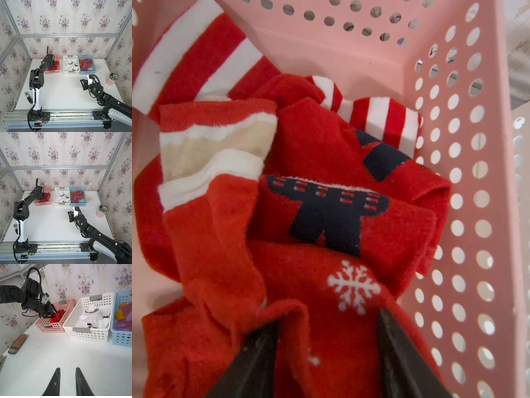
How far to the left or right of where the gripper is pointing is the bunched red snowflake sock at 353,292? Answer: Right: 1.0 centimetres
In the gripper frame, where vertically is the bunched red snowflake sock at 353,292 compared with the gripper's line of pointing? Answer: Up: 1.7 centimetres
